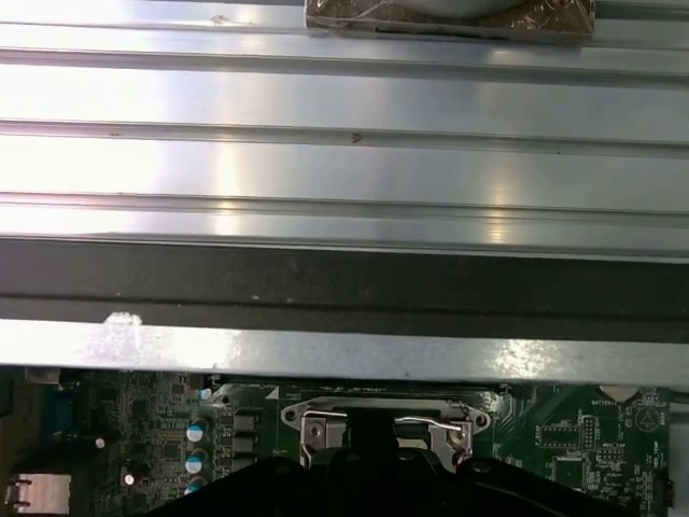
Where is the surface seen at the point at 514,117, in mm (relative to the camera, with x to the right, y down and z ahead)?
(99, -83, 243)

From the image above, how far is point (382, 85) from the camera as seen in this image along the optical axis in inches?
9.53

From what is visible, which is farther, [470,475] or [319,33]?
[319,33]

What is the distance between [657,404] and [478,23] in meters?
0.220

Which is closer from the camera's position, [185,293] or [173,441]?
[185,293]

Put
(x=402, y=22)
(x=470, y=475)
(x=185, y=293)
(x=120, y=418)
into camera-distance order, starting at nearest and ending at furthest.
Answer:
1. (x=185, y=293)
2. (x=470, y=475)
3. (x=120, y=418)
4. (x=402, y=22)

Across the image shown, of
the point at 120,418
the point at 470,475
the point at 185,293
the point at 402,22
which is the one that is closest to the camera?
the point at 185,293

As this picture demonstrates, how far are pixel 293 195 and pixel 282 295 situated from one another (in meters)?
0.190

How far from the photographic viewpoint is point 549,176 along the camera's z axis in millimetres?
247

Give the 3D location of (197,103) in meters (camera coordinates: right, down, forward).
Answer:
(-0.081, -0.090, 0.240)

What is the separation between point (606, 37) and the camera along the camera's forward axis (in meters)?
0.243

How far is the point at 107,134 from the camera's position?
24.0cm

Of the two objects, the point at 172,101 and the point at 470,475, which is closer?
the point at 470,475

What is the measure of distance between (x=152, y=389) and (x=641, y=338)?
20.7 cm

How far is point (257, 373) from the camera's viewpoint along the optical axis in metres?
0.063

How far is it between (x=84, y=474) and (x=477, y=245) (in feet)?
0.746

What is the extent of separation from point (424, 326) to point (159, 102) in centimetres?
23.3

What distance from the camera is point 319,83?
24.1 centimetres

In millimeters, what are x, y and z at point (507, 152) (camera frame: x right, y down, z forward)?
(96, -64, 246)

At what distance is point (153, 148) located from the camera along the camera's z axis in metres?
0.242

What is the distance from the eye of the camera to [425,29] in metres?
0.236

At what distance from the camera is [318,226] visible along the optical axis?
0.246 metres

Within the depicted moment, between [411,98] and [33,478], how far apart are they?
0.849ft
